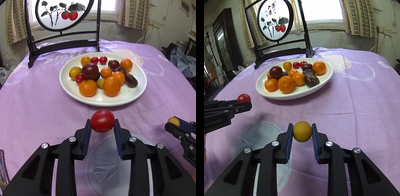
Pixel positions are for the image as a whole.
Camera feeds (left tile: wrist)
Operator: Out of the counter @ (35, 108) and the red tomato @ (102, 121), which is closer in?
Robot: the red tomato
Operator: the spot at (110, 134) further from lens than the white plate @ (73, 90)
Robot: nope
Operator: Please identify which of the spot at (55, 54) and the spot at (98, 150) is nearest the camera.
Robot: the spot at (98, 150)
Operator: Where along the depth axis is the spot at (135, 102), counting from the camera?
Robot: about 22.9 cm
